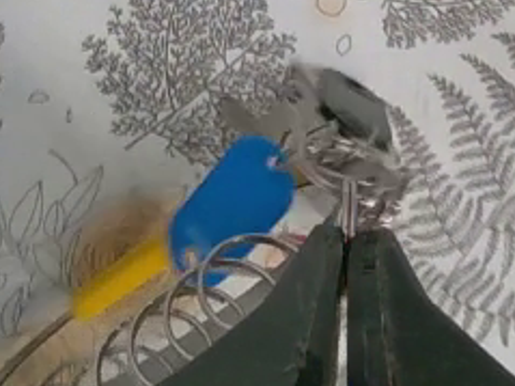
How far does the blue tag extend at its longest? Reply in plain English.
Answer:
The maximum extent of the blue tag is roughly 3.8 centimetres.
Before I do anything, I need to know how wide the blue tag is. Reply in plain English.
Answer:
In reality, the blue tag is 1.8 centimetres wide.
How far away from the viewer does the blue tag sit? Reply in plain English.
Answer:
The distance between the lens and the blue tag is 20.8 centimetres.
